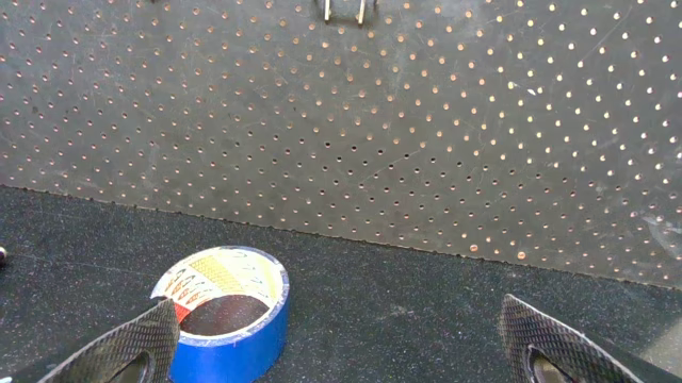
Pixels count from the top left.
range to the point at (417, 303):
0.313 meters.
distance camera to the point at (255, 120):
0.337 meters.
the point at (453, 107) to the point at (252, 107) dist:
0.187 meters.
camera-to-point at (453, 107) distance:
0.314 meters.
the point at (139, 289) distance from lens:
0.292 meters.
